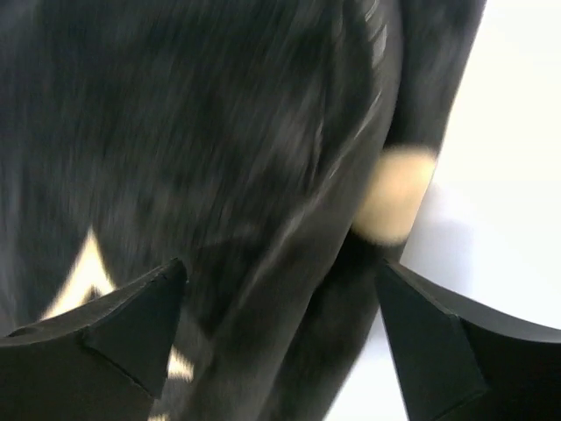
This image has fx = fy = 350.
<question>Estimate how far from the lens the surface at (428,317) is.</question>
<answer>96 millimeters</answer>
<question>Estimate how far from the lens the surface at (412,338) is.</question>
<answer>107 millimeters</answer>
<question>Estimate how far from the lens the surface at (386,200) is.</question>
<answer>144 millimeters</answer>
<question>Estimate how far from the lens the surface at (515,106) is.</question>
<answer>138 millimeters</answer>
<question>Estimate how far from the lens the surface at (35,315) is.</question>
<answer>199 millimeters</answer>
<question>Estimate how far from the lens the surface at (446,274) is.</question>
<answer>167 millimeters</answer>
